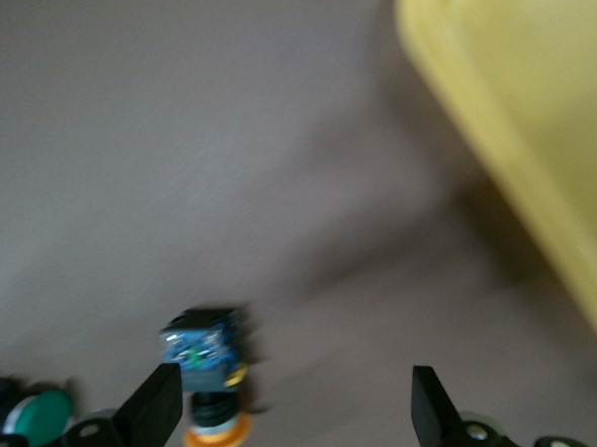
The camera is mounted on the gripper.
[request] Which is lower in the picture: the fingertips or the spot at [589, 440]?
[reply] The spot at [589, 440].
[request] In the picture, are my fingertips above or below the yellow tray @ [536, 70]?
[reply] Below.
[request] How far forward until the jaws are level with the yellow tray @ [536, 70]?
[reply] Roughly 41 millimetres.
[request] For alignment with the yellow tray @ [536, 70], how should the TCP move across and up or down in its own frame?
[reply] Right: 114 millimetres / up: 135 millimetres.
